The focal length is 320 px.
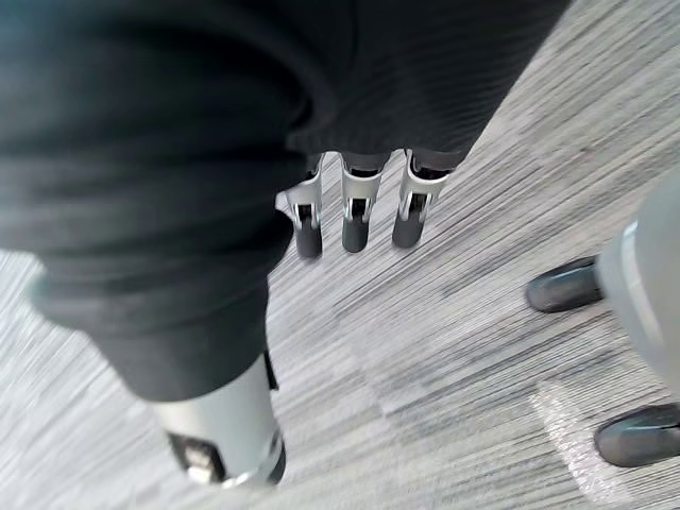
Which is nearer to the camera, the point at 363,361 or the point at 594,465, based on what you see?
the point at 594,465

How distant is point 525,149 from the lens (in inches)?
20.41

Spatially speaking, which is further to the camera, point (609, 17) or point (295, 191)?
point (609, 17)

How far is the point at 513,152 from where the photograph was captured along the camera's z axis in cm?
52.7

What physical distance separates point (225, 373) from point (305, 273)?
0.66 meters

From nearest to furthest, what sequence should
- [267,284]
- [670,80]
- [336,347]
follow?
[267,284]
[670,80]
[336,347]

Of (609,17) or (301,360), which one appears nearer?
(609,17)

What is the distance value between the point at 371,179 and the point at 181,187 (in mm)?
108

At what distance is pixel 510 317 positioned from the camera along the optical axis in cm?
51.9

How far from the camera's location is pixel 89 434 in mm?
1224

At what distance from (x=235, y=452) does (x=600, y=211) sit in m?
0.58

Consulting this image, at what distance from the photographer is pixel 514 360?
0.52m

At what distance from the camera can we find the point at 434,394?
57.8 cm

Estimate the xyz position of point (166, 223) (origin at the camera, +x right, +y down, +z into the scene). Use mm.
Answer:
(-26, -7, 50)

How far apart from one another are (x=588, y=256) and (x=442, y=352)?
0.27m

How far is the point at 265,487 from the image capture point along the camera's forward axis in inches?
3.08

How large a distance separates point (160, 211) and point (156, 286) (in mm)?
13

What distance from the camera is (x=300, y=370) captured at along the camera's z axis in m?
0.72

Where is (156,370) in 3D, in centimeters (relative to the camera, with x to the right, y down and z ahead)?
(-3.4, 2.0, 6.2)

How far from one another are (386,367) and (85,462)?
1341 millimetres

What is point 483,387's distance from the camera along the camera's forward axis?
537 mm

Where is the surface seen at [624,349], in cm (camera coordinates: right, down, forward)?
(41.2, 11.3, 45.0)

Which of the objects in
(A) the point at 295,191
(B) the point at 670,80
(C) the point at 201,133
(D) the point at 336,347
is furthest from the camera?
(D) the point at 336,347
